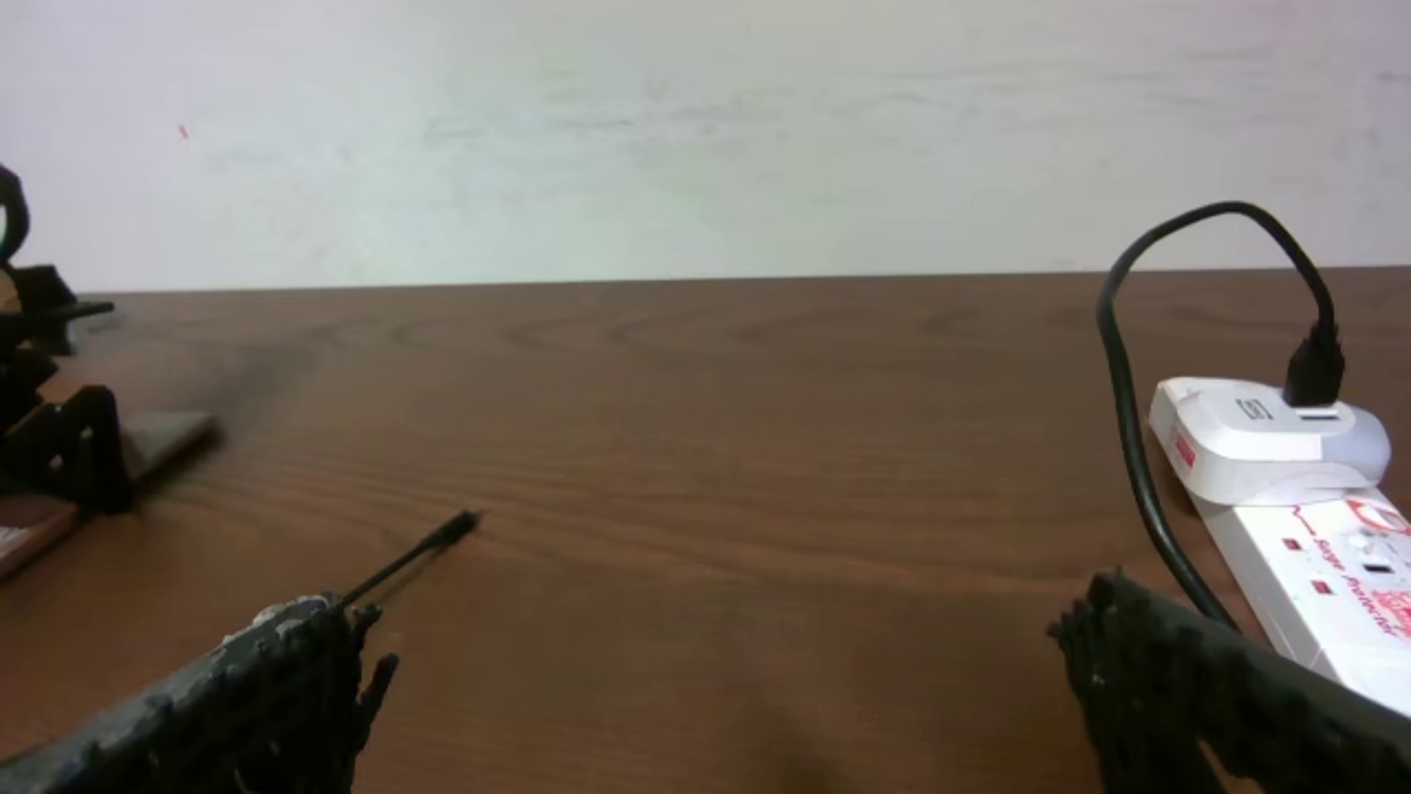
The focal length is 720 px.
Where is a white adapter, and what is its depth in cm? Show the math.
Location: (1282, 466)
Opposite edges: (1235, 577), (1381, 496)
Size in the image = √((1381 − 1235)² + (577 − 496)²) = 167 px
Physical size ≈ 6.7 cm
Depth = focal length × physical size / size in the image = 720 × 6.7 / 167 = 28.9 cm
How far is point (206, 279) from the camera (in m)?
0.75
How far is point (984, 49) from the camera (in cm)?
50.0
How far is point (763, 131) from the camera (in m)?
0.56
